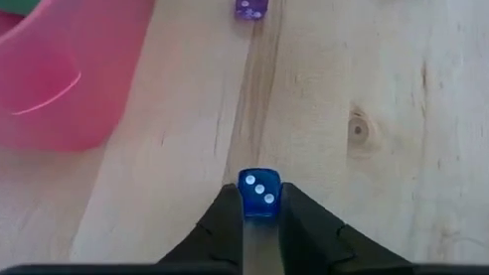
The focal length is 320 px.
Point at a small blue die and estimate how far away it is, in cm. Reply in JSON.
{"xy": [259, 183], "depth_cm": 10.2}
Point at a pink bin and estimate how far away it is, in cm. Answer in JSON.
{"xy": [21, 77], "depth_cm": 6.0}
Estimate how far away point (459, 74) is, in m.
0.14
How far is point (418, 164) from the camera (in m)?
0.12
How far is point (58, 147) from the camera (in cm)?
10.8
